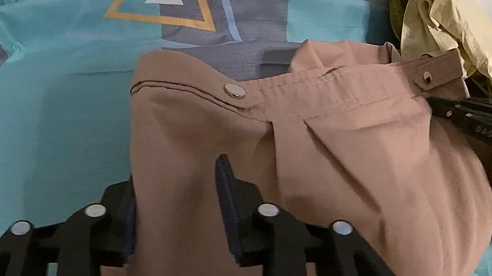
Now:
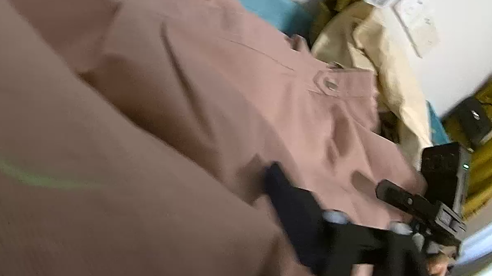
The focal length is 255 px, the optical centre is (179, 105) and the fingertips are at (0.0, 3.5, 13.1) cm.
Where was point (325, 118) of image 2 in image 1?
[425, 113]
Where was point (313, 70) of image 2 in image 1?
[409, 73]
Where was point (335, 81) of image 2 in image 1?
[429, 73]
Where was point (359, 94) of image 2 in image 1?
[452, 78]
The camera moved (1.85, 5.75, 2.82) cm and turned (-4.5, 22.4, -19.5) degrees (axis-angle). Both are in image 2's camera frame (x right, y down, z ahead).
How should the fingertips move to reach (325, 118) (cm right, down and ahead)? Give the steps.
Match in image 1: (425, 113)
Lens distortion: too large to triangulate
Estimated depth ≈ 21.5 cm
Right of the camera ≈ 13.9 cm
Down from the camera ≈ 1.2 cm
Offset = (right, down, depth) - fingertips = (13.9, 1.2, 21.5) - (0.0, 3.5, 13.1) = (13.9, -2.3, 8.4) cm
Would the fingertips close on that exact spot? no
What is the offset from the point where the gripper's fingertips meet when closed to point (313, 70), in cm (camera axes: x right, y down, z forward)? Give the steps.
Match in image 1: (409, 73)
Lens distortion: too large to triangulate
Estimated depth ≈ 23.8 cm
Right of the camera ≈ 14.0 cm
Down from the camera ≈ -3.6 cm
Offset = (right, down, depth) - fingertips = (14.0, -3.6, 23.8) - (0.0, 3.5, 13.1) = (14.0, -7.1, 10.7) cm
Would the fingertips close on that exact spot? no
